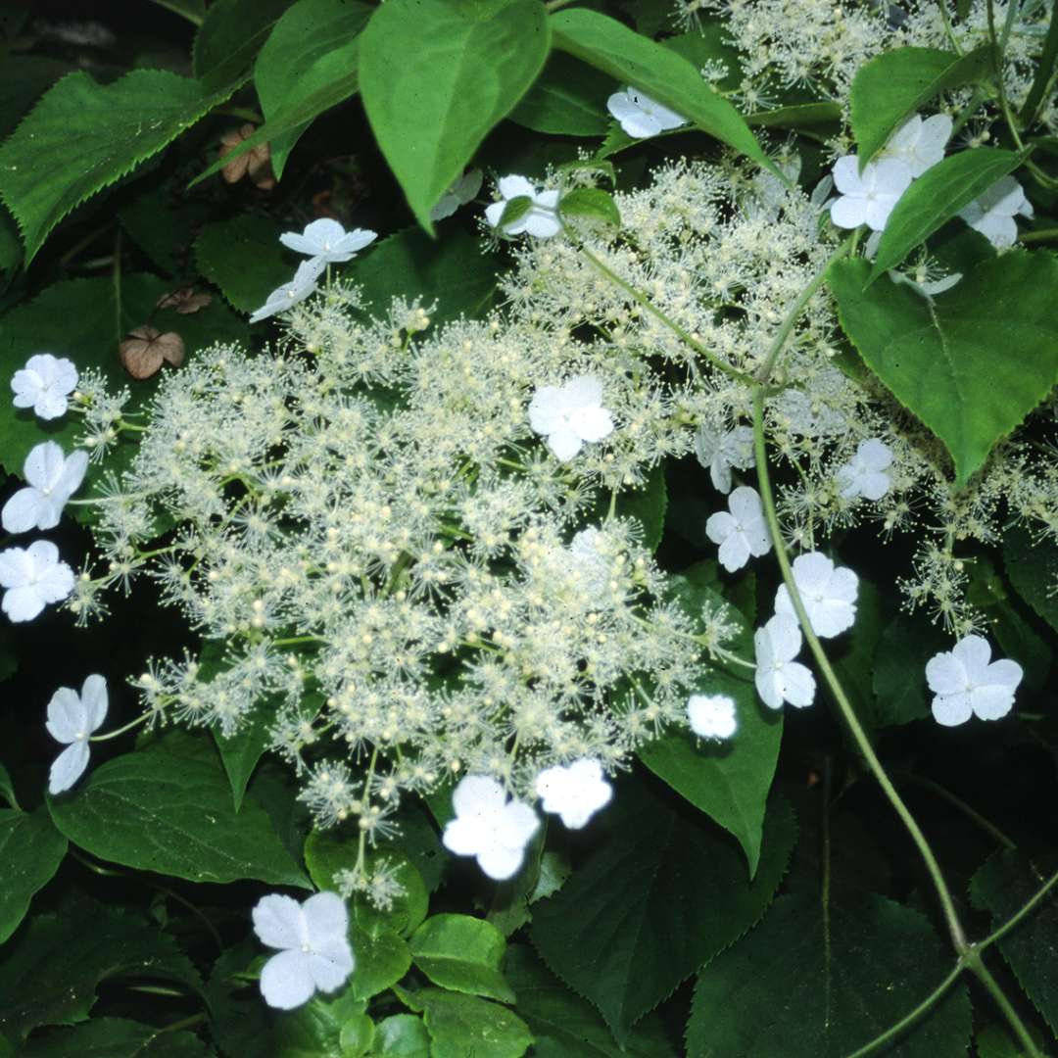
Operator: For this image, determine the depth of the green leaf near <655, 903>.
Robot: The green leaf near <655, 903> has a depth from the camera of 50.8 cm.
Operator: Estimate the distance from the camera to the white sterile floret near <74, 729>.
Robot: Along the camera's viewing axis, the white sterile floret near <74, 729> is 47.6 cm out.
Operator: From where this photo was taken, how far away is the green stem near <838, 689>?
Robot: The range from the camera to the green stem near <838, 689> is 46.4 cm.
Operator: Let me check the distance from the white sterile floret near <74, 729> to the brown dried flower near <150, 352>.
Robot: The 3D distance between the white sterile floret near <74, 729> and the brown dried flower near <150, 352> comes to 11.8 cm.
